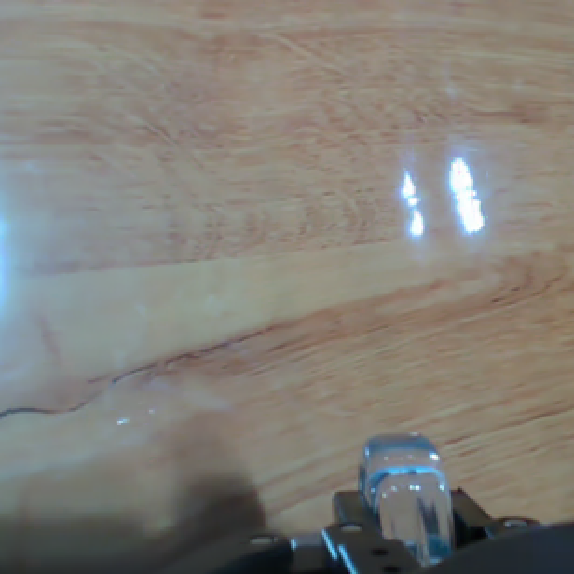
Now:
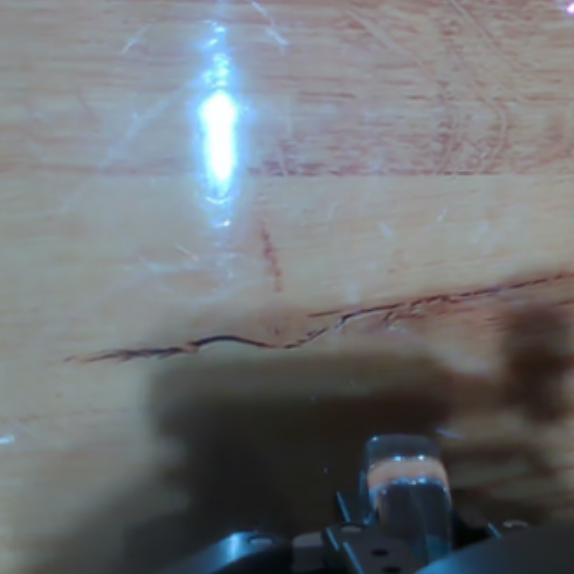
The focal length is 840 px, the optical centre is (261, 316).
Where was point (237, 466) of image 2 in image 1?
[40, 516]
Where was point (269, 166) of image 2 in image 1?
[39, 268]
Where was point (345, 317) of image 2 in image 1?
[115, 380]
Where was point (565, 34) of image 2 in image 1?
[247, 156]
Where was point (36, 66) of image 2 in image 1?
out of view
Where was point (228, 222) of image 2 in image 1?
[8, 316]
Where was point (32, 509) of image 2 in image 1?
out of view
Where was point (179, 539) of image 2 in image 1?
out of view
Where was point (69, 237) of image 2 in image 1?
out of view
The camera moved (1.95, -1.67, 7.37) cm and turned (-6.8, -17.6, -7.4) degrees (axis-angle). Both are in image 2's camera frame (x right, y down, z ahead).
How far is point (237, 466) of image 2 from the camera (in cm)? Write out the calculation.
In image 1: (40, 516)
Lens distortion: small
Corrected for the turn = (40, 516) rotated by (6.8, 17.6, 7.4) degrees = (288, 395)
Disparity in y = 395 - 466 = -71 px
Pixels from centre = 395 - 316 = 79 px
Depth = (focal length * move down - pixels from centre * move ahead) / disparity = (840 * (-1.67) - 79 * 7.37) / (-71) = (-1402.8 - 582.23) / (-71) = -1985.03 / (-71) = 28.0 cm
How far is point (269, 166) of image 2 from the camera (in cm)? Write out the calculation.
In image 1: (39, 268)
Lens distortion: small
Corrected for the turn = (39, 268) rotated by (6.8, 17.6, 7.4) degrees = (315, 158)
Disparity in x = 315 - 269 = 46 px
Pixels from centre = 315 - 261 = 54 px
Depth = (focal length * move right - pixels from centre * move ahead) / disparity = (840 * 1.95 - 54 * 7.37) / 46 = (1638 - 397.98) / 46 = 1240.02 / 46 = 27.0 cm
